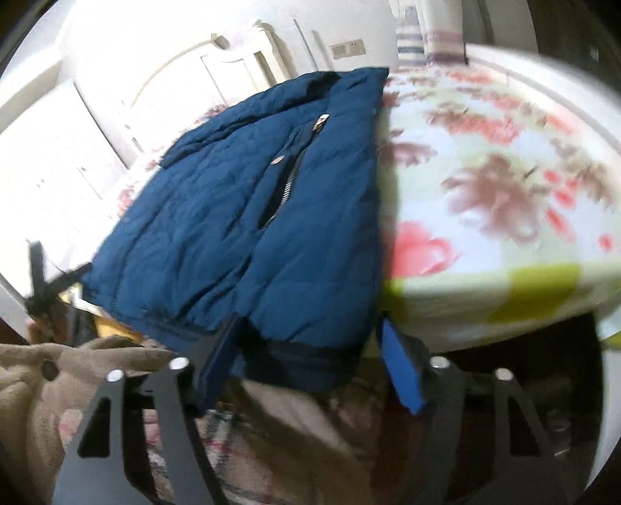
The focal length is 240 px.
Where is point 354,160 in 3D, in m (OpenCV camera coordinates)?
(0.033, -0.073, 0.174)

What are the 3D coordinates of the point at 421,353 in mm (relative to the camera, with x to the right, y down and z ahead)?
(41, 37, 78)

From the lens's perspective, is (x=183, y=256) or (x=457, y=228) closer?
(x=457, y=228)

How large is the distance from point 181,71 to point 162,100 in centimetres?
29.6

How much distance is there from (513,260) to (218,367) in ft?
0.50

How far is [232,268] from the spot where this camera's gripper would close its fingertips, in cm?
6.5

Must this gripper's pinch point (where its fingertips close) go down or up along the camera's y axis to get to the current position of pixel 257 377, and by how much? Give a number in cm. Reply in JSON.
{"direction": "down", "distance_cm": 2.8}

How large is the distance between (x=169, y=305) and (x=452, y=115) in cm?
34.8

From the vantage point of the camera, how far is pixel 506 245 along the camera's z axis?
4.09 inches

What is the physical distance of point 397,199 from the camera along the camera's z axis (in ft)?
0.52

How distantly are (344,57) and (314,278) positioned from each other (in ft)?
4.36

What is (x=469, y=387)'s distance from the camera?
0.06 m

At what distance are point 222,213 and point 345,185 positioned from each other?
10.5 cm

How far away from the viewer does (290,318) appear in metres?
0.12

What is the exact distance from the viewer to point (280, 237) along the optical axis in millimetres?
149

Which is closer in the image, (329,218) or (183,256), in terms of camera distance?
(329,218)

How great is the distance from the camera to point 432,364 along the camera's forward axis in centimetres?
7.0

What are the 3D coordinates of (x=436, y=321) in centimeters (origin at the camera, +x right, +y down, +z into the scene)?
(7.0, 3.7, 11.9)

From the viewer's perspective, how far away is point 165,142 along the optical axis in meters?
0.58

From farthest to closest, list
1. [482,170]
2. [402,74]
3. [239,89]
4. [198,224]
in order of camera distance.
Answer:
[239,89] > [402,74] > [198,224] > [482,170]

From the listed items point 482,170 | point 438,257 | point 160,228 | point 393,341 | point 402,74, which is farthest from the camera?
point 402,74

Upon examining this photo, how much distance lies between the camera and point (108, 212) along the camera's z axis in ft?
1.34

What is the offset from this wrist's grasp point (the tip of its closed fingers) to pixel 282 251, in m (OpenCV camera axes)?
(-0.018, -0.039, 0.013)

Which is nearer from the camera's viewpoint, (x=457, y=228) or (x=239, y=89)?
(x=457, y=228)

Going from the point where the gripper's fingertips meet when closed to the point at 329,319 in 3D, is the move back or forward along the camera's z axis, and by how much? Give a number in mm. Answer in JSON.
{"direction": "back", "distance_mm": 21}

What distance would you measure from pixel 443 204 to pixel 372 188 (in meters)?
0.05

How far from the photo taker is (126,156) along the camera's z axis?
1.73 m
